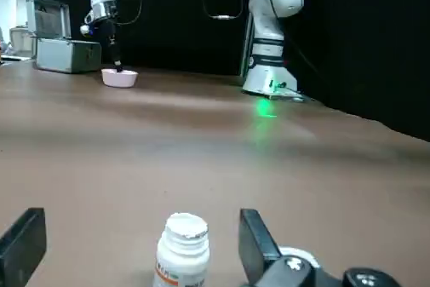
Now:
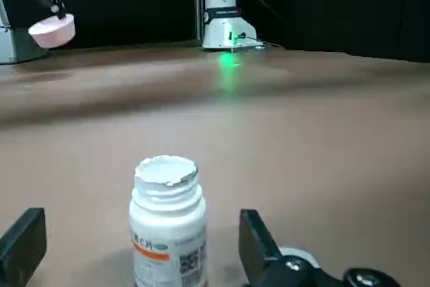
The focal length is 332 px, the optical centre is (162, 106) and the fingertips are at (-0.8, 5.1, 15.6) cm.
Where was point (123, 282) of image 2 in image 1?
out of view
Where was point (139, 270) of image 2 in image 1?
out of view
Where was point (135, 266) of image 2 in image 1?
[154, 286]
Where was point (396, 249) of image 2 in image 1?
out of view
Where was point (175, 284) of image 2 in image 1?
out of view
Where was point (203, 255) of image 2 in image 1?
out of view
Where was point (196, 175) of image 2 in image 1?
[206, 233]
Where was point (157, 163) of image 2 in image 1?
[182, 218]
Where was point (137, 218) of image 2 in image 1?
[162, 253]
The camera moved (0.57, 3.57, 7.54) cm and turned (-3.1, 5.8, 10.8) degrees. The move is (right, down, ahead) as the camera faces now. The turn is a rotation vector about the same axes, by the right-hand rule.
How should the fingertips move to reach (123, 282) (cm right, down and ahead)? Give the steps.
Same point in image 1: out of view, so can't triangulate
Depth ≈ 15.3 cm
Right of the camera = (x − centre x) × depth / focal length = (123 − 162) × 15.3 / 332 = -1.8 cm
Down from the camera = (y − centre y) × depth / focal length = (282 − 106) × 15.3 / 332 = 8.1 cm
Offset = (right, down, depth) − fingertips = (-1.8, 8.1, 15.3) − (-0.8, 5.1, 15.6) = (-1.0, 3.0, -0.3) cm
Would closing now pinch that exact spot? no
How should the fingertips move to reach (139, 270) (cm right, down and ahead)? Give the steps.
Same point in image 1: out of view, so can't triangulate
Depth ≈ 14.2 cm
Right of the camera = (x − centre x) × depth / focal length = (139 − 162) × 14.2 / 332 = -1.0 cm
Down from the camera = (y − centre y) × depth / focal length = (270 − 106) × 14.2 / 332 = 7.0 cm
Offset = (right, down, depth) − fingertips = (-1.0, 7.0, 14.2) − (-0.8, 5.1, 15.6) = (-0.2, 1.9, -1.4) cm
Would closing now pinch that exact spot? no
